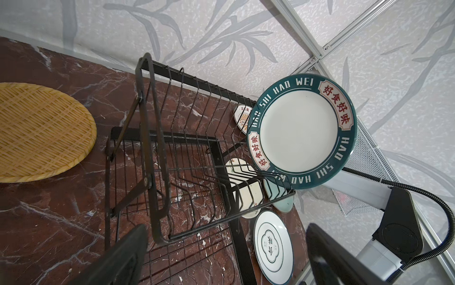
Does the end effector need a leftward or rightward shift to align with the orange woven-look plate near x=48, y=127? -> Left
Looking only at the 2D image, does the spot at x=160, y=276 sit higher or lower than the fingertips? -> Lower
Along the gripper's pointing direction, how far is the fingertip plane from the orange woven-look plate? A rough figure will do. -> About 22 centimeters
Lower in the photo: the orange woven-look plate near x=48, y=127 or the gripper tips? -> The gripper tips
